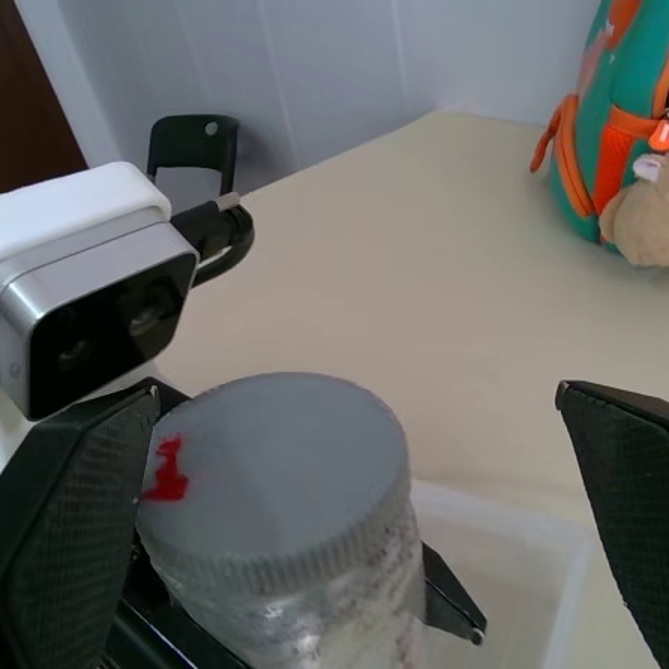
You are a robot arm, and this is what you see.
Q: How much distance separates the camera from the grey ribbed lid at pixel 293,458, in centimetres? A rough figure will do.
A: Roughly 11 centimetres
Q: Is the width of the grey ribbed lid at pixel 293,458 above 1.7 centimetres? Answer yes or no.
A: Yes
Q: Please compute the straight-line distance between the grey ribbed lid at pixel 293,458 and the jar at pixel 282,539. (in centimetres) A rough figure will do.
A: Roughly 2 centimetres
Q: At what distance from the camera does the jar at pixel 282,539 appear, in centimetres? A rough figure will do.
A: Roughly 9 centimetres
